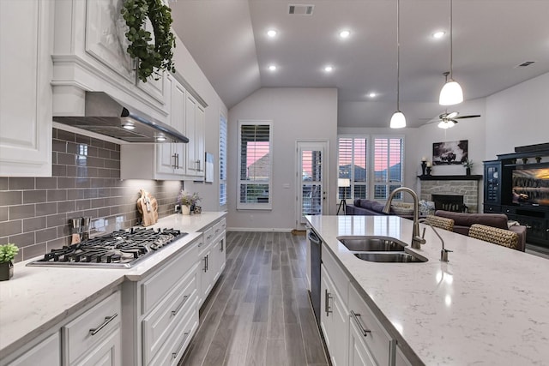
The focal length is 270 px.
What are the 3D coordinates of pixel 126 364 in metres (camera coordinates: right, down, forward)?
(-0.69, 0.85, 1.24)

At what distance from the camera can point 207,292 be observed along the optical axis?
2.73 metres

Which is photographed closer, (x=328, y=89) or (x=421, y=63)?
(x=421, y=63)

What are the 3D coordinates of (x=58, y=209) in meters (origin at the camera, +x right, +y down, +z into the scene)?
(-1.24, 0.15, 1.52)

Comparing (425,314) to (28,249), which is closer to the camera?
(425,314)

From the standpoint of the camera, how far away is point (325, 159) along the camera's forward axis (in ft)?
22.4

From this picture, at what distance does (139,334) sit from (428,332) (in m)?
1.22

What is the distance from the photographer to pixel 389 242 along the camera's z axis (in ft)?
6.63

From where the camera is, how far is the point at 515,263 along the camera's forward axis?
1.41 meters

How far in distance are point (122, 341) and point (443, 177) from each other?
30.2 ft

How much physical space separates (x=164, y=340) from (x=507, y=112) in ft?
29.2

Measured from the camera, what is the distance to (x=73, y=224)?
1.62 m

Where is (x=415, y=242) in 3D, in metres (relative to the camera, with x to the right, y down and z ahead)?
(0.90, 0.38, 1.69)

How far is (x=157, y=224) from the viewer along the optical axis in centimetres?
253

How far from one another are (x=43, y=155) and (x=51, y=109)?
0.21m

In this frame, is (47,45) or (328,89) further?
(328,89)

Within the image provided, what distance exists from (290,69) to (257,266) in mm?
4141

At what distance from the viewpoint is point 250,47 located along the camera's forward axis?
470cm

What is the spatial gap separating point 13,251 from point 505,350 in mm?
1706

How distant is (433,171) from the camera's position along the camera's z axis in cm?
861

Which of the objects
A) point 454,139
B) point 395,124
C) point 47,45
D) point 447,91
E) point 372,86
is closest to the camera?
point 47,45

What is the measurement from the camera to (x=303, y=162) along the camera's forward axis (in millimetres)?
6910

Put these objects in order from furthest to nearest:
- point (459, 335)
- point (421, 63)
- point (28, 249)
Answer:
point (421, 63) → point (28, 249) → point (459, 335)
